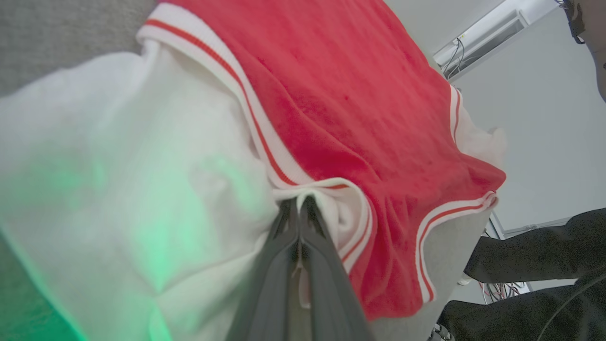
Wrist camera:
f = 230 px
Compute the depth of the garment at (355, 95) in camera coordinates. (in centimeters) The camera is 17.2 cm from the garment at (355, 95).
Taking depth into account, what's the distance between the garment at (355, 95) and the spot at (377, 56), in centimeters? About 8.1 cm apart.
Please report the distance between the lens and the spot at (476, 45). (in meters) That's 1.082 m.
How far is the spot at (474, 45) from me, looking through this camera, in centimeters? Roughly 108.1 cm.
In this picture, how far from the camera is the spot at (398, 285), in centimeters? Estimated at 12.7 cm.
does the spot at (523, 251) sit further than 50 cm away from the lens Yes
